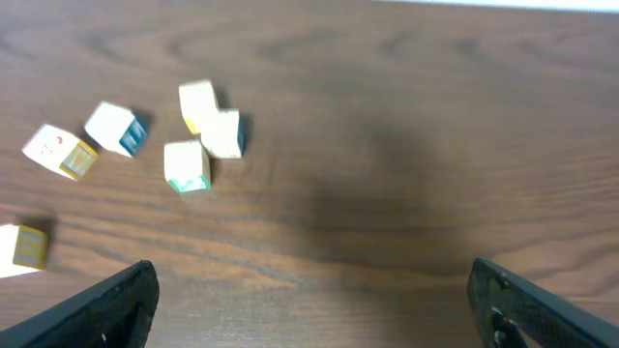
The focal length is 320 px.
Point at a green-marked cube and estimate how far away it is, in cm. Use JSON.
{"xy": [186, 159], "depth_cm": 25.6}
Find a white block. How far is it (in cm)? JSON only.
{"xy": [114, 127], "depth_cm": 26.7}
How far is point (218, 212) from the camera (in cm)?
26.9
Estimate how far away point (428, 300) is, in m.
0.244
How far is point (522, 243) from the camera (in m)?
0.265
